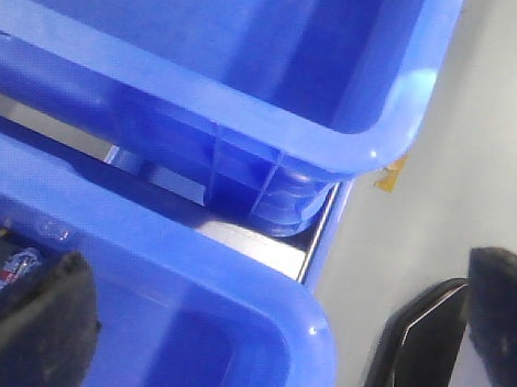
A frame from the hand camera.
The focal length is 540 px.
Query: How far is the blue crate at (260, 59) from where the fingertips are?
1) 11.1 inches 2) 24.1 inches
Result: 1)
